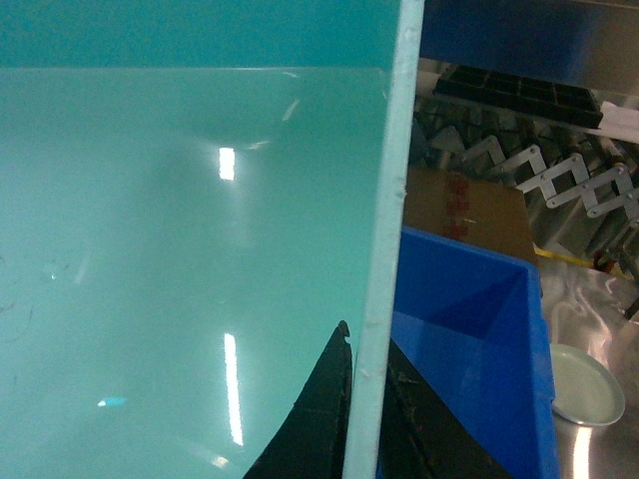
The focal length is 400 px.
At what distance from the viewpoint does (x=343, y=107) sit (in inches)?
6.37

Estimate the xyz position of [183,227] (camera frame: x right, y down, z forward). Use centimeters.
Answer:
(-6.1, -0.9, 17.0)

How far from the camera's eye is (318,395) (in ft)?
0.24

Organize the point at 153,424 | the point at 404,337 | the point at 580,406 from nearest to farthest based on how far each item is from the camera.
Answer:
1. the point at 153,424
2. the point at 404,337
3. the point at 580,406

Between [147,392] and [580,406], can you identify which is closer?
[147,392]

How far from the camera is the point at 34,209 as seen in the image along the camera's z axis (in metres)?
0.18

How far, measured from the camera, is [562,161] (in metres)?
1.14

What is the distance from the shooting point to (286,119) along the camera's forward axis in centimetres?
16.8

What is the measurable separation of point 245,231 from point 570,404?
91.4 cm

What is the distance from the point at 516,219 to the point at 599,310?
1.112 feet

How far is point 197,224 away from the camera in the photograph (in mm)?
170

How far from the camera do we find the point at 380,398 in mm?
76

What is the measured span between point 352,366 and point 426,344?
0.61m

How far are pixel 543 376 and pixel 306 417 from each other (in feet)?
1.45

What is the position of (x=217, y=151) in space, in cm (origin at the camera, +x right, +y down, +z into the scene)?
(-4.7, -4.2, 17.2)

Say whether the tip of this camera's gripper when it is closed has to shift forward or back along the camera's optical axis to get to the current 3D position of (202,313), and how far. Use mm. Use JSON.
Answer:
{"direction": "forward", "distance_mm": 58}

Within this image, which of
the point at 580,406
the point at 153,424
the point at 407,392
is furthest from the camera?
the point at 580,406

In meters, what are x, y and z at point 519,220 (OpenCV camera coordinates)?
(0.505, -0.072, 1.035)

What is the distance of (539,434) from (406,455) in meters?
0.39

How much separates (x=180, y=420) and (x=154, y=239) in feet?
0.24

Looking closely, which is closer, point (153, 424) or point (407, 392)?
point (407, 392)

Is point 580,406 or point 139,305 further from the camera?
point 580,406

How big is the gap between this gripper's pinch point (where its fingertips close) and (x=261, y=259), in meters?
0.07

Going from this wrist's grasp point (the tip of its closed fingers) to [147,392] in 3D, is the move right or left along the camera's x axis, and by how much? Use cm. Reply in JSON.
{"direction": "left", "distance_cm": 7.8}

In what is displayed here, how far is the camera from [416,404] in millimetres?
73

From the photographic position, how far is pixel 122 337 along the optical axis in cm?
16.2

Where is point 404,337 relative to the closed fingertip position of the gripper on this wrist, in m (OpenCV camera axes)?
(0.124, 0.128, 0.567)
